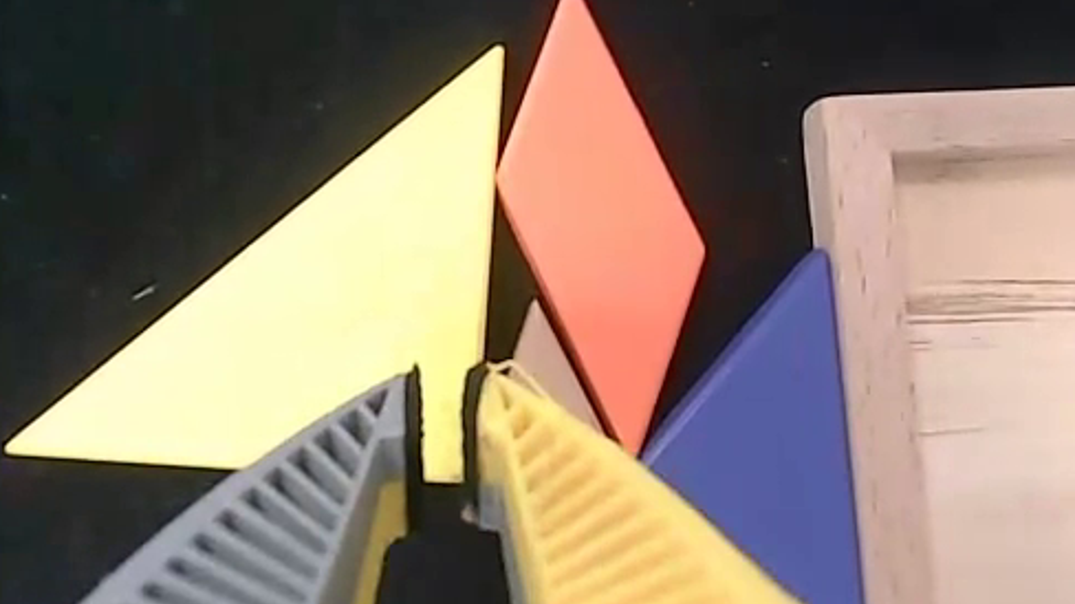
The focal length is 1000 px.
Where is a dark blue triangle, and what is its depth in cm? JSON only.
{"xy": [772, 439], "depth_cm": 15.1}
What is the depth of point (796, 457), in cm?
15.1
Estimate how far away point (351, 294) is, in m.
0.154
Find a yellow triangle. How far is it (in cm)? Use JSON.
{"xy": [331, 307], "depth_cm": 15.4}
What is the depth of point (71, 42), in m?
0.162
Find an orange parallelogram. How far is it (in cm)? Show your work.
Location: (600, 219)
Edges: (526, 256), (674, 183)
Span in the image = √((674 − 526)² + (256 − 183)²) = 165 px
Real span ≈ 2.7 cm
Distance from the camera = focal length × real span / span in the image = 1000 × 2.7 / 165 = 16.4 cm
